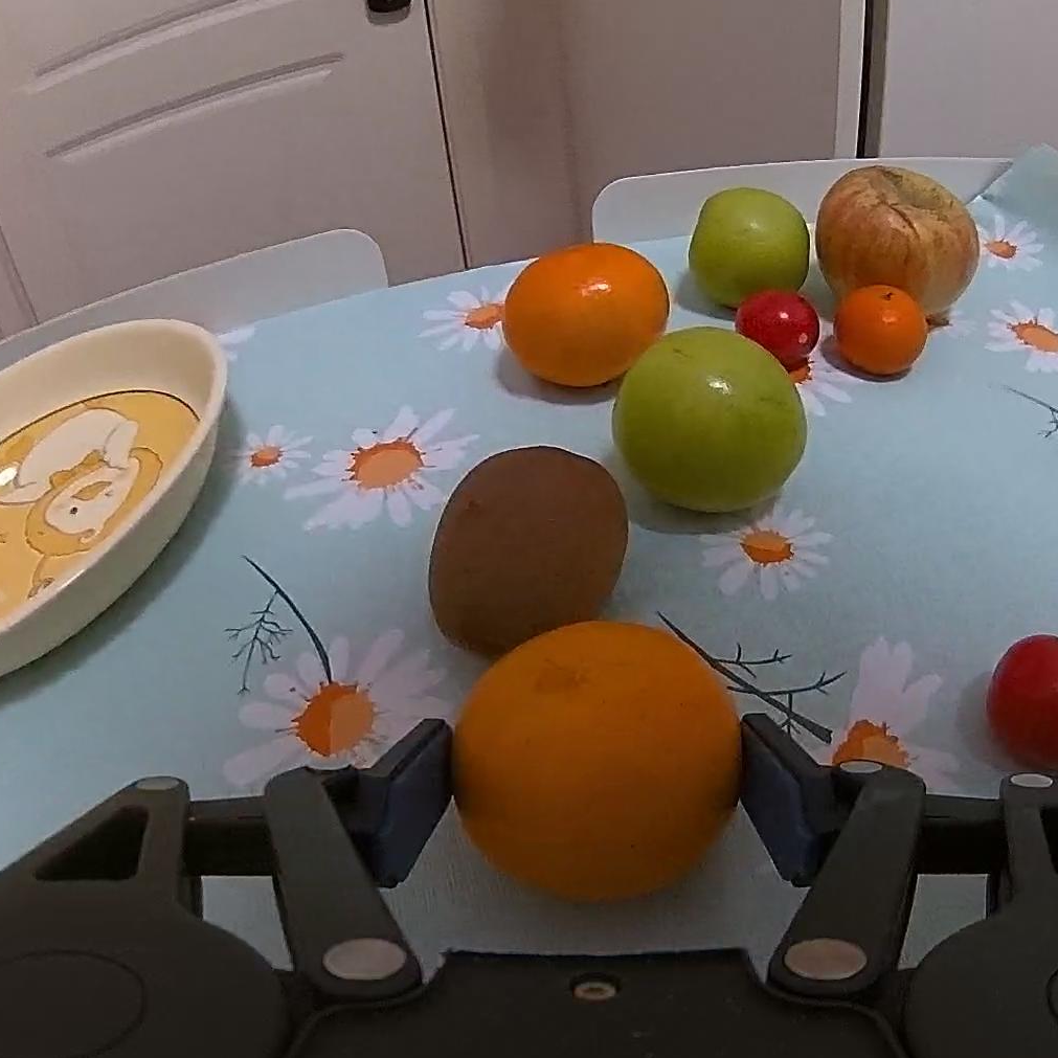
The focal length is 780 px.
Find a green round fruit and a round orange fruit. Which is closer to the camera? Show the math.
Green round fruit: pixel (707, 415), depth ≈ 20.3 cm
Round orange fruit: pixel (881, 321), depth ≈ 27.0 cm
Comparison: 20.3 < 27.0
Closer: green round fruit
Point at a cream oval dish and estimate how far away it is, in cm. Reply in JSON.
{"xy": [32, 500], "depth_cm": 25.8}
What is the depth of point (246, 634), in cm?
21.3
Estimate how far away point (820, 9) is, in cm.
38.6
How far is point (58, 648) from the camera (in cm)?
21.2
